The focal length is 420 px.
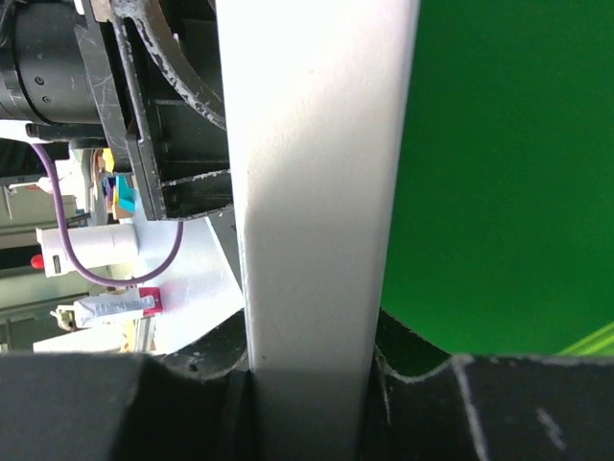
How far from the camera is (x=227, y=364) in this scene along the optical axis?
0.070m

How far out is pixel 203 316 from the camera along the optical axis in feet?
1.757

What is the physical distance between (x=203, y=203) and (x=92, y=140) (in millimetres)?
252

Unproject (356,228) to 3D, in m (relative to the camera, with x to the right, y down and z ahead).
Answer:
(0.007, 0.000, 0.060)

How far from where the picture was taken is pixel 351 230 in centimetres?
6.0

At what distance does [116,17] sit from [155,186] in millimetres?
71

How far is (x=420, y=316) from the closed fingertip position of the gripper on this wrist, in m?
0.095

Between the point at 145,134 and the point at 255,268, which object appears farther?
the point at 145,134

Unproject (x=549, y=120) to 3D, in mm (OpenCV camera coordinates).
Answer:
(92, -42, 154)

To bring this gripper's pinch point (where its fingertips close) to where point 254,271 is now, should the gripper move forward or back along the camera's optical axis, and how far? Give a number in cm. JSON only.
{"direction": "back", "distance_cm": 8.6}

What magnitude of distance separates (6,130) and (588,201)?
426 mm

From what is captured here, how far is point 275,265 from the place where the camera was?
63mm

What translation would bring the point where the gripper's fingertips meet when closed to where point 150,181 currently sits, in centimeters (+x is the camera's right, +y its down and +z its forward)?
(-7.3, -3.9, 4.0)

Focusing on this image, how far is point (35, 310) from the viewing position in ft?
14.344

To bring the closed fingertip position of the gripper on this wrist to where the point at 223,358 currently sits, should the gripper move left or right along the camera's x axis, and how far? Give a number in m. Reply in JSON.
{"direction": "left", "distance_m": 0.017}

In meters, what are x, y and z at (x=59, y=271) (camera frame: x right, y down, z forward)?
(-0.452, 0.075, 0.765)

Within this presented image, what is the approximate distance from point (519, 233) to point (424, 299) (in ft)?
0.209

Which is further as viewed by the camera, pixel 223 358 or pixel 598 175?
pixel 598 175

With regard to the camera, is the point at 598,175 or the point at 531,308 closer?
the point at 598,175

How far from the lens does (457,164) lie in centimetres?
19.0

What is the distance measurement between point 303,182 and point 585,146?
0.442 ft

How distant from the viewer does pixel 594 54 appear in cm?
13.9

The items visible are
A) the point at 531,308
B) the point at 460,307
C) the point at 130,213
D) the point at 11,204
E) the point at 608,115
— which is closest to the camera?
the point at 608,115

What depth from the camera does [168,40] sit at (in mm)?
155

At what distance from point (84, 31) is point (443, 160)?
0.535 ft

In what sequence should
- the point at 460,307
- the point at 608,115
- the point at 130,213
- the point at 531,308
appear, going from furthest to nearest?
the point at 130,213 → the point at 460,307 → the point at 531,308 → the point at 608,115

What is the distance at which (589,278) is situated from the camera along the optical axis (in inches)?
5.80
